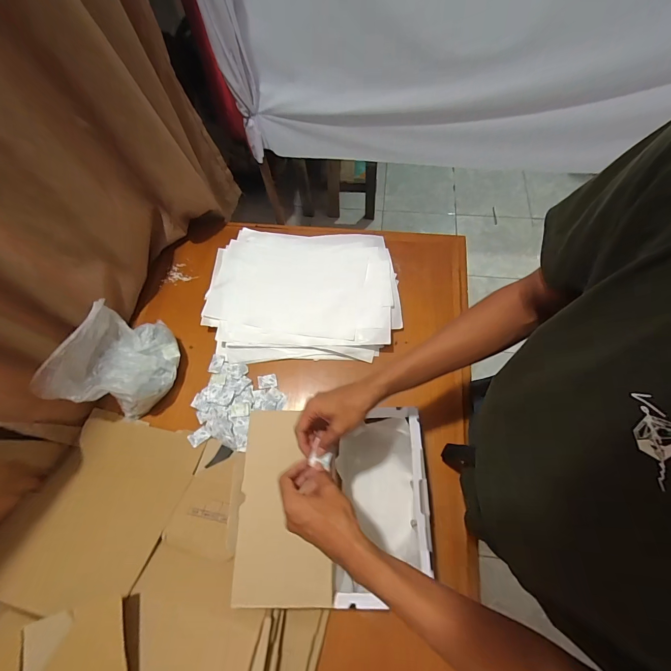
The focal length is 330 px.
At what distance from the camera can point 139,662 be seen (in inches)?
17.84

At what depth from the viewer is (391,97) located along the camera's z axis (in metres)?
0.903

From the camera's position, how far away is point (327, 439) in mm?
460

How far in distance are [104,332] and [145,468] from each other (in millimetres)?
289

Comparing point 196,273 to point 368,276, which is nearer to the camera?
point 368,276

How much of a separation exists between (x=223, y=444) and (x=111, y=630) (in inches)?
11.52

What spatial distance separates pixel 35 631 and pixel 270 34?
1.255 meters

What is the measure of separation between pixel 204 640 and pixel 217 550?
0.369 ft

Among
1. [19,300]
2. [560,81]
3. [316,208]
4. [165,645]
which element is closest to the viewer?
[165,645]

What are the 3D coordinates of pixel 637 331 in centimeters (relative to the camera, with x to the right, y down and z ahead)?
(21.6, -0.3, 23.5)

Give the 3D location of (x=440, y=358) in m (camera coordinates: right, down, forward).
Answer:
(0.145, 0.031, 0.451)

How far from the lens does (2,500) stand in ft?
1.809

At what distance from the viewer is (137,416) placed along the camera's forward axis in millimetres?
689

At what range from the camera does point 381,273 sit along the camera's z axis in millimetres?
759

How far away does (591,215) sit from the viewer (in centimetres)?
29.8

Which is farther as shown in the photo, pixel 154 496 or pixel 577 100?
pixel 577 100

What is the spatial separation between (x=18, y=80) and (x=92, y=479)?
2.122 ft

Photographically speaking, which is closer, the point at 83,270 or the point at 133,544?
the point at 133,544

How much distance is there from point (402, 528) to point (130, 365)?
59.6 centimetres

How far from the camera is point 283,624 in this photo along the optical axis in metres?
0.516

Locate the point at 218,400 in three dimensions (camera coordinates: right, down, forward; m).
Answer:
(-0.244, 0.136, 0.684)

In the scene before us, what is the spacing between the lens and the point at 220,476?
0.625m

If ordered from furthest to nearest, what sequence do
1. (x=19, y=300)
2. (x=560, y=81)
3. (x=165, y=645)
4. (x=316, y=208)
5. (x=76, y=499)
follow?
1. (x=316, y=208)
2. (x=560, y=81)
3. (x=76, y=499)
4. (x=19, y=300)
5. (x=165, y=645)
